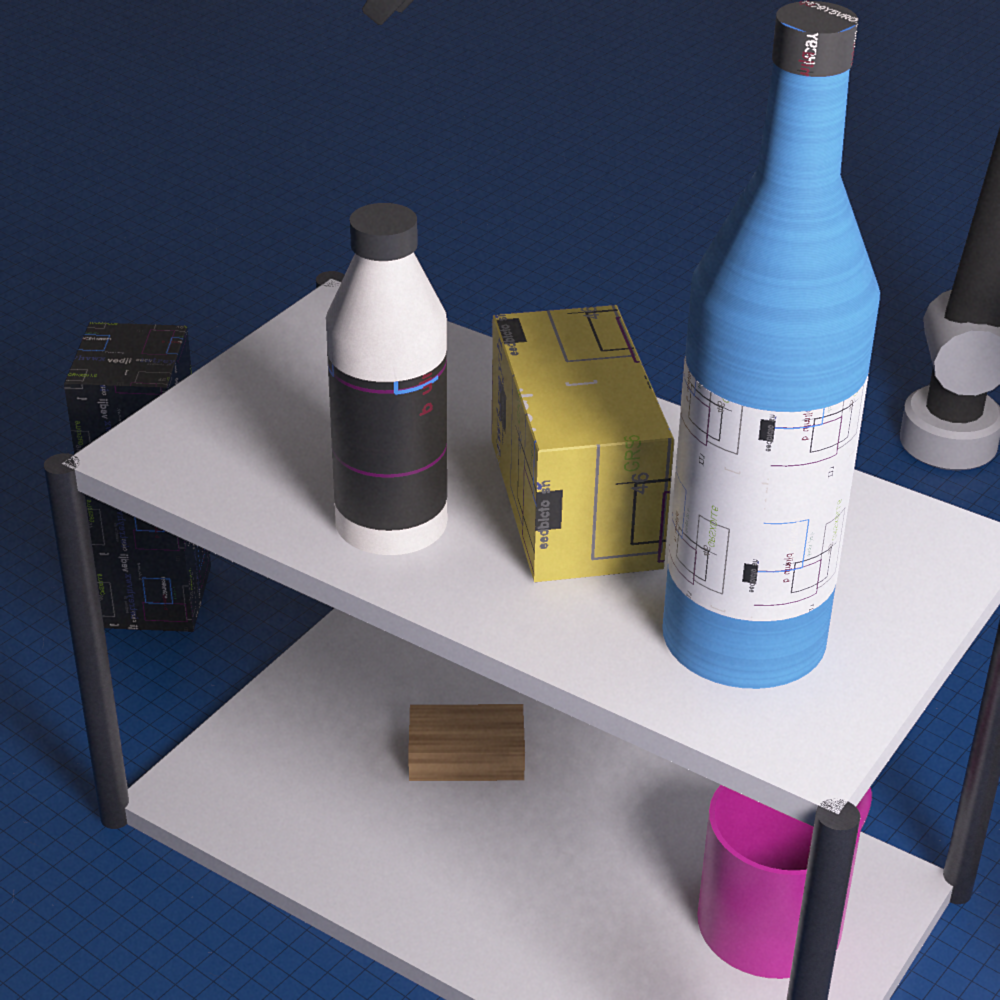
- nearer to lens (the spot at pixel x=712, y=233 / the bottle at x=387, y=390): The bottle at x=387, y=390.
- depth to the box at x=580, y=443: 0.878 m.
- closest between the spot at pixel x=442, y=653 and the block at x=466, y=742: The spot at pixel x=442, y=653.
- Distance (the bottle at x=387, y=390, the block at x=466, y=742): 0.338 m.
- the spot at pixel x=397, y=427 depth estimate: 0.891 m.
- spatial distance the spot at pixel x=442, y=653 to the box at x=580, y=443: 0.117 m.
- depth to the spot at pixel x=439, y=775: 1.156 m.
